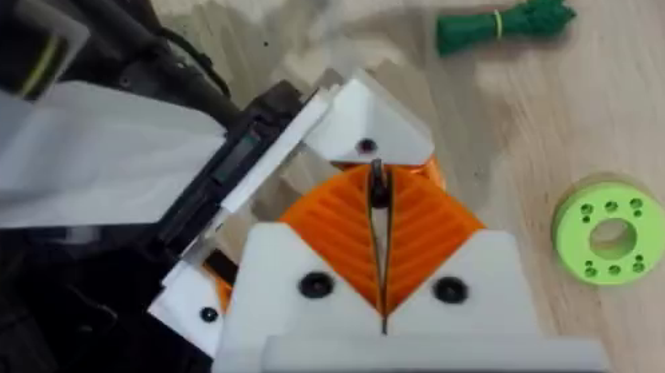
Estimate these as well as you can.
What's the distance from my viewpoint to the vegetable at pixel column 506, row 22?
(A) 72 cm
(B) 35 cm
B
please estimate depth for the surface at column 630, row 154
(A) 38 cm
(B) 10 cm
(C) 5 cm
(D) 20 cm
A
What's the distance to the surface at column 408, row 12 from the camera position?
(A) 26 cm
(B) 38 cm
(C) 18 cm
B
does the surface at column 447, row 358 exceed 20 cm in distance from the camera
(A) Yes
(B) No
B
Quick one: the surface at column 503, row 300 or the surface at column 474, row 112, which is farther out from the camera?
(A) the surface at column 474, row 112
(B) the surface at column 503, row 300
A
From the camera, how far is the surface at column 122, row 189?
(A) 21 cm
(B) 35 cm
A
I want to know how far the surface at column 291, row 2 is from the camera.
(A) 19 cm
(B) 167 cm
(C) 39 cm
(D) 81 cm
C
